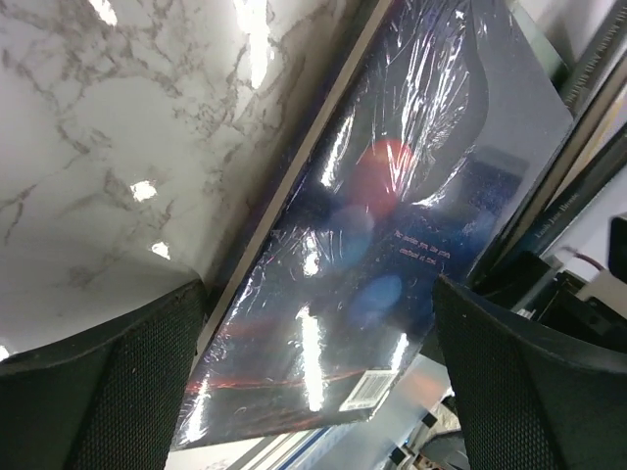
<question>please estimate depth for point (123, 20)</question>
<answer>Approximately 87mm</answer>
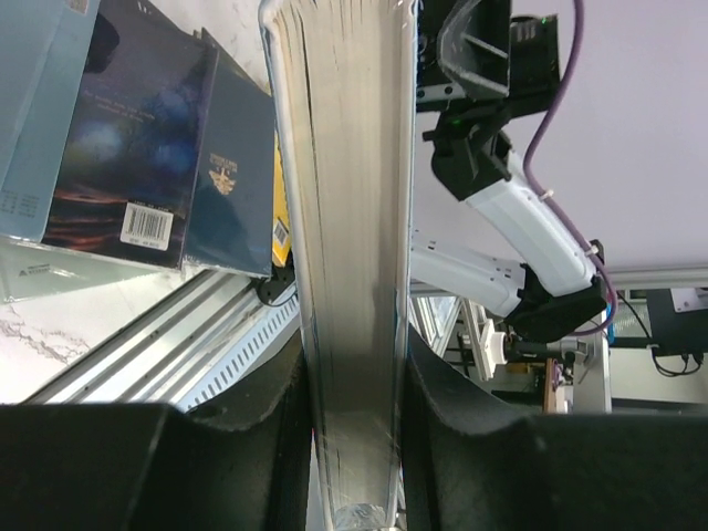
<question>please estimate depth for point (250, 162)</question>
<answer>Approximately 468mm</answer>
